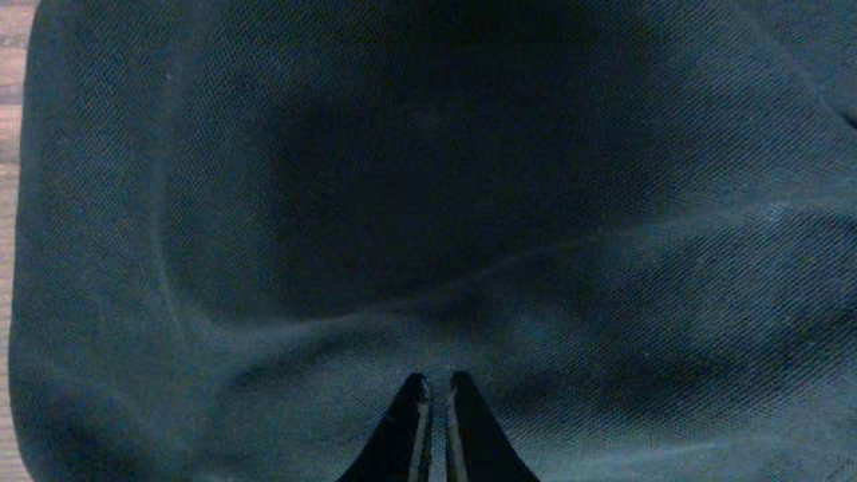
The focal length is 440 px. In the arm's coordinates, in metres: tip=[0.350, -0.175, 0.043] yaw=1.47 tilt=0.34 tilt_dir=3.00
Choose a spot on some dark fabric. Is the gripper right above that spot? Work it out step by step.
Dark fabric: pixel (362, 193)
Going straight down, the gripper lands at: (427, 338)
Offset right in the picture ≈ -0.020 m
Offset up in the picture ≈ 0.043 m
Picture right, in the arm's axes = (cos(yaw), sin(yaw)) = (cos(1.47), sin(1.47)) = (0.101, 0.995)
Picture up, in the arm's axes = (-sin(yaw), cos(yaw)) = (-0.995, 0.101)
Move = offset right · picture right + offset up · picture up = -0.020 · (0.101, 0.995) + 0.043 · (-0.995, 0.101) = (-0.045, -0.016) m
Target = tip + move = (0.350, -0.175) + (-0.045, -0.016) = (0.305, -0.191) m
Distance to move = √((-0.045)² + (-0.016)²) = 0.048 m
Lined up (within 0.02 m)? 0.048 ≥ 0.02, so no
